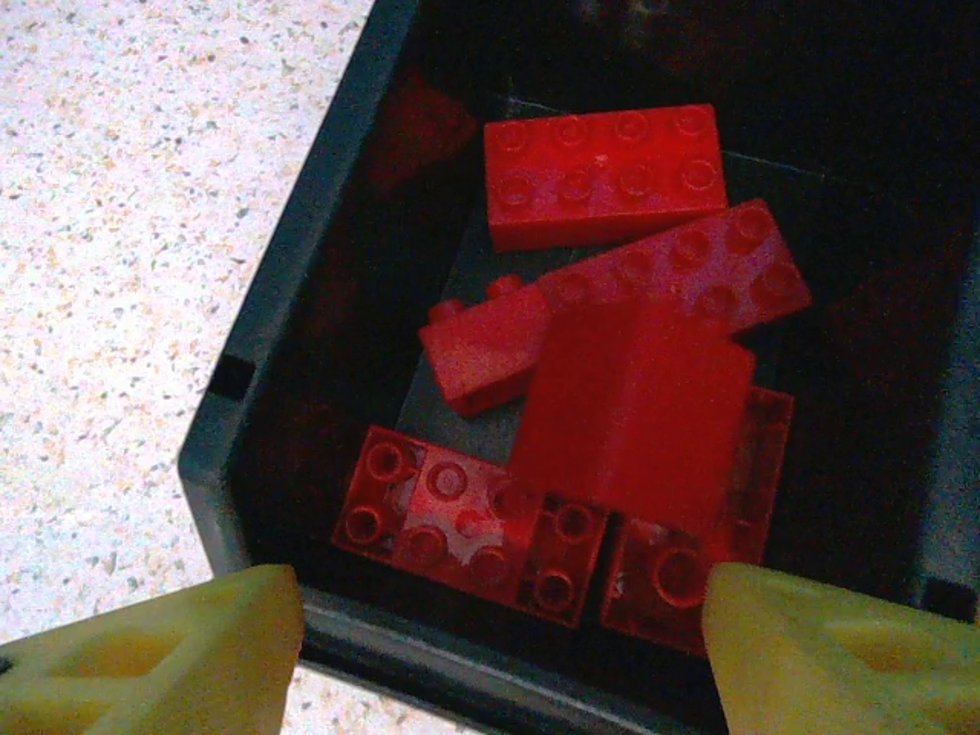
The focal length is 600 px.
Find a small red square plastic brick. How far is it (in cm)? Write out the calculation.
Pixel: (601, 176)
Edges: (487, 187), (720, 168)
Size in pixels = √((720 − 487)² + (187 − 168)²) = 234 px
Physical size ≈ 6.2 cm
Depth = focal length × physical size ÷ size in pixels = 600 × 6.2 ÷ 234 = 15.9 cm
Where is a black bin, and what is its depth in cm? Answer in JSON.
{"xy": [846, 100], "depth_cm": 14.7}
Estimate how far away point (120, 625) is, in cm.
7.1
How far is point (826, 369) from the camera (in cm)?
13.4
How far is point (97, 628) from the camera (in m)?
0.070
